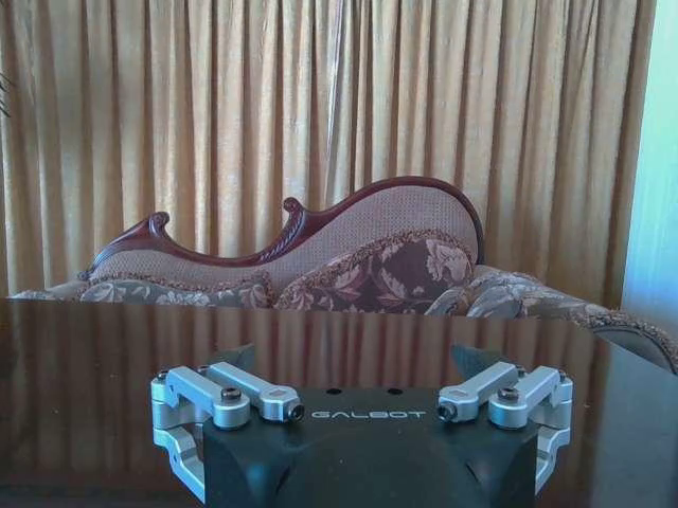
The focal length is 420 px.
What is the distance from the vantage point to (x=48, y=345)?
16.45 inches

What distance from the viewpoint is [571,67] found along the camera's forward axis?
220.5 centimetres

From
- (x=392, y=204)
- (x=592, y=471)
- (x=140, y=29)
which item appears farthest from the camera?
(x=140, y=29)

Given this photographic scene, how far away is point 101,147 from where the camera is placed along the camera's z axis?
2242 mm

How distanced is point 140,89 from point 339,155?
1.123 m

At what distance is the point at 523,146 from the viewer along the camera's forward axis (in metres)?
2.261

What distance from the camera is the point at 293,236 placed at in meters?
1.764

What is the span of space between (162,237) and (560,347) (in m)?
1.647

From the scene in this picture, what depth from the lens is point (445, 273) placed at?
1.457 m

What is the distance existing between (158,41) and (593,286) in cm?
272.8

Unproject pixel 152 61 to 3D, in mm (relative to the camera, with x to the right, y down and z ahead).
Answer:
(-966, -1038, 2184)

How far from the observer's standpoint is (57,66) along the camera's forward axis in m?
2.177

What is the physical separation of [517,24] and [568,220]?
1.092 meters

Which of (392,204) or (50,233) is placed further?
(50,233)

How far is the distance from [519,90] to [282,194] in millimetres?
1395

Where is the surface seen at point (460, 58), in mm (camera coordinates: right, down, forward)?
(676, -1063, 2203)

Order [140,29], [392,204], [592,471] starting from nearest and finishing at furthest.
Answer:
[592,471]
[392,204]
[140,29]

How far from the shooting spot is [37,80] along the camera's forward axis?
7.157ft

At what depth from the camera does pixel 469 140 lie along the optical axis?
225.4 centimetres

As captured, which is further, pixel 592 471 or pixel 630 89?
pixel 630 89

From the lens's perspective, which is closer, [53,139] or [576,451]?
[576,451]

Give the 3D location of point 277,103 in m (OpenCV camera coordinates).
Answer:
(-0.303, -0.820, 2.201)

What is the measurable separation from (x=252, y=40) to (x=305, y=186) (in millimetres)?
815
